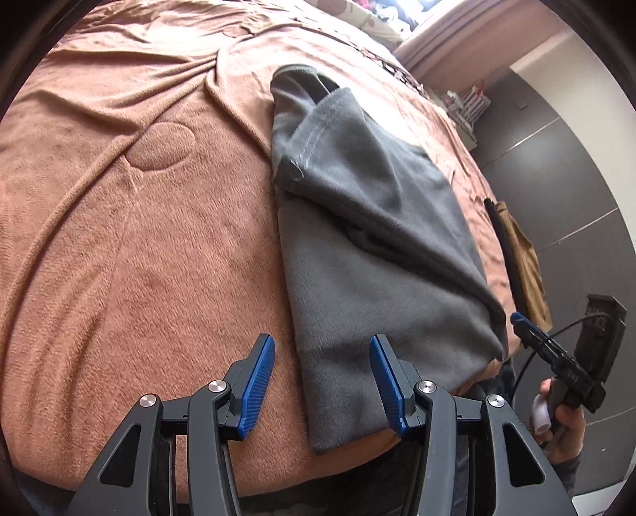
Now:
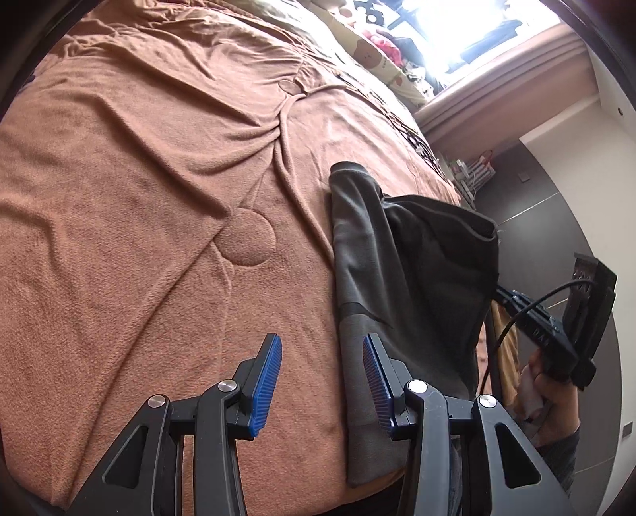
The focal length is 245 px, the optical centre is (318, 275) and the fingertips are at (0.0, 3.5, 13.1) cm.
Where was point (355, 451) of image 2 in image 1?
[311, 394]
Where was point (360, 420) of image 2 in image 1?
[312, 347]
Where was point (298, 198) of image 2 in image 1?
[229, 105]
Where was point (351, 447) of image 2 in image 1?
[305, 388]
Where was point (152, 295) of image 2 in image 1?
[54, 211]
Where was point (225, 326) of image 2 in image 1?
[123, 230]
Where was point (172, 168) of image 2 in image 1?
[91, 109]
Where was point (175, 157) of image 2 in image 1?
[97, 102]
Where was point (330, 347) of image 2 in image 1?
[264, 246]
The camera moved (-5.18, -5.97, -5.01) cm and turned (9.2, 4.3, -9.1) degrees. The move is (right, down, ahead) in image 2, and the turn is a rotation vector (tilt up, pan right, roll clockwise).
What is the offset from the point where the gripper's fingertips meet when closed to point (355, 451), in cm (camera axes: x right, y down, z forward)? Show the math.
In image 1: (311, 394)
Lens distortion: too large to triangulate
Estimated depth ~ 15.4 cm
Right of the camera ~ 2.9 cm
Down from the camera ~ 13.8 cm
Offset = (right, down, depth) - fingertips = (2.9, 13.8, 15.4) - (0.0, 3.5, 13.1) = (2.9, 10.3, 2.3) cm
Between the fingers? no
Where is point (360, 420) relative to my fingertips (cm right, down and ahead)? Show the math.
In image 1: (312, 347)
Lens distortion: too large to triangulate
Estimated depth ~ 16.3 cm
Right of the camera ~ 3.2 cm
Down from the camera ~ 11.2 cm
Offset = (right, down, depth) - fingertips = (3.2, 11.2, 16.3) - (0.0, 3.5, 13.1) = (3.2, 7.7, 3.2) cm
Between the fingers? no
